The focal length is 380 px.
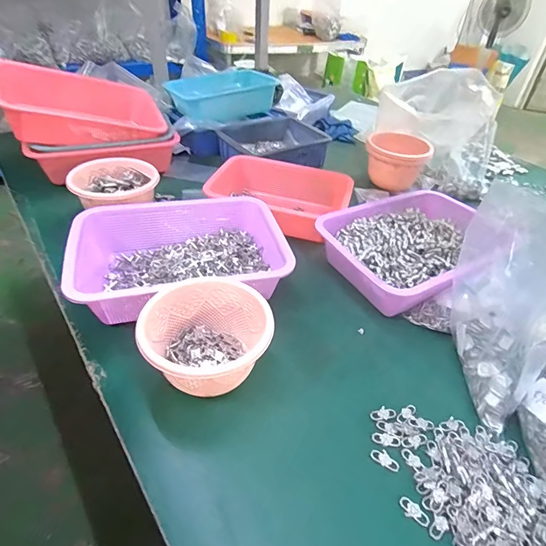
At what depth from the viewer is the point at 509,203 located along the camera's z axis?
882 millimetres

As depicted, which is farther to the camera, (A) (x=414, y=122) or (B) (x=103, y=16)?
(B) (x=103, y=16)

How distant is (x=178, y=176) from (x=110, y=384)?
24.39 inches

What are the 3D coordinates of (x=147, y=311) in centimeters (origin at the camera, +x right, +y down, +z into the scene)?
(-14.5, 4.5, 44.6)

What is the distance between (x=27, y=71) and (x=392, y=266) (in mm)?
827

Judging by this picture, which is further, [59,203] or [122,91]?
[122,91]

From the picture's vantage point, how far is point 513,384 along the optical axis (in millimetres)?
460

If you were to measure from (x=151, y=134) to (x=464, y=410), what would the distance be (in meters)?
0.80

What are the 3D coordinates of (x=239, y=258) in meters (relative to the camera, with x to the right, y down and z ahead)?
(-0.055, -0.023, 0.629)

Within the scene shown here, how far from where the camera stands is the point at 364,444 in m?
0.42

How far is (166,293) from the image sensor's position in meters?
0.47

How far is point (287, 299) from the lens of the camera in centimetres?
59.1

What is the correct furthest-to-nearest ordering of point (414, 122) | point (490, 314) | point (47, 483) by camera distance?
point (47, 483)
point (414, 122)
point (490, 314)

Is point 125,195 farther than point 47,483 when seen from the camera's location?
No

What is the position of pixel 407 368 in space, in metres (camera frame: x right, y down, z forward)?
(0.185, 0.131, 0.510)

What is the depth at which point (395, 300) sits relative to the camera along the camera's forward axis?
0.54 meters

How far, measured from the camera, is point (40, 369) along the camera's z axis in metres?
1.30

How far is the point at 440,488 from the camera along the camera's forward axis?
37.8cm

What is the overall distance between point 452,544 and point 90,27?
2600 mm

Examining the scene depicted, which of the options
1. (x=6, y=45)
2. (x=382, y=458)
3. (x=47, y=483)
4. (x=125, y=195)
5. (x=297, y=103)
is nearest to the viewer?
(x=382, y=458)

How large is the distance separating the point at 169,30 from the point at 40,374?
2.15 metres

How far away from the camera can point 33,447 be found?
1096mm

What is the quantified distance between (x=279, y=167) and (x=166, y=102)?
0.50 m
